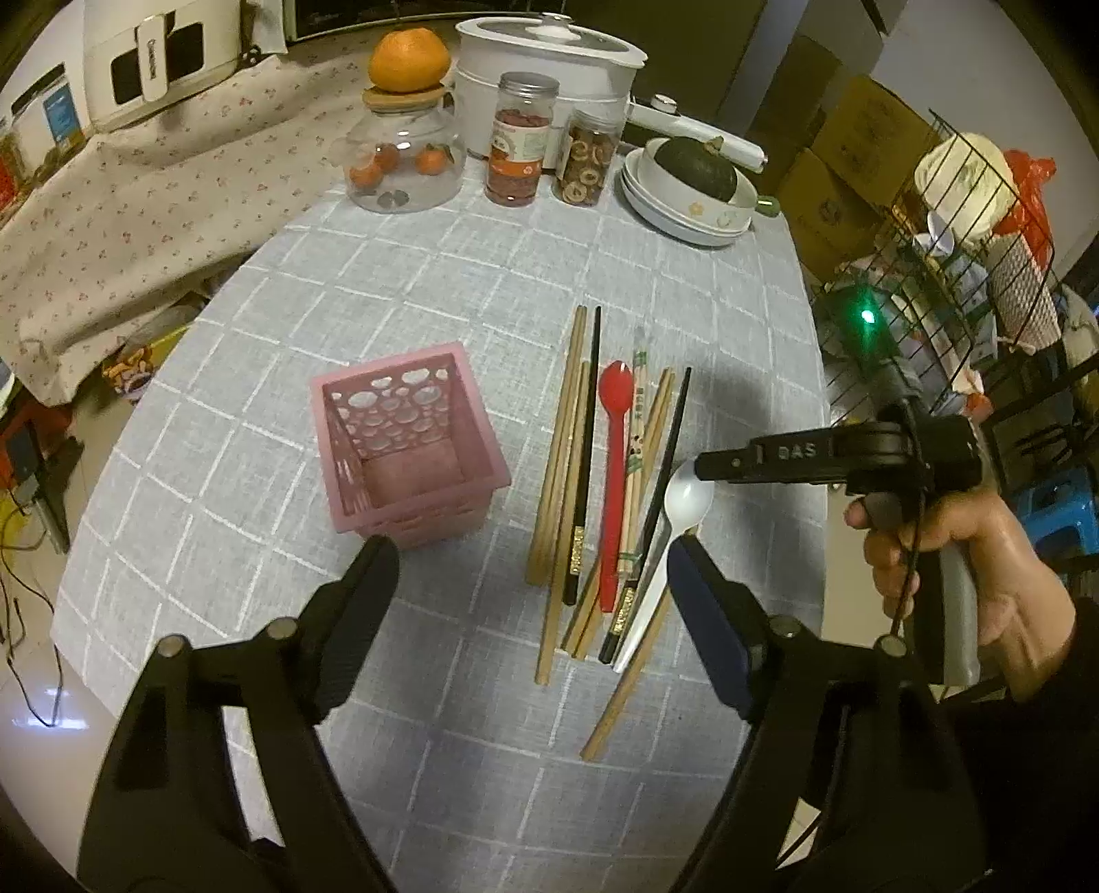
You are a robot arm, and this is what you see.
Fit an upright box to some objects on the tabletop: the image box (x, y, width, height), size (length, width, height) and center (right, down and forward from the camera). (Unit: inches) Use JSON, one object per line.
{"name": "pink plastic basket", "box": [311, 342, 200, 206], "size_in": [3.5, 3.0, 3.8], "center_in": [-3.0, 0.3, 8.6]}

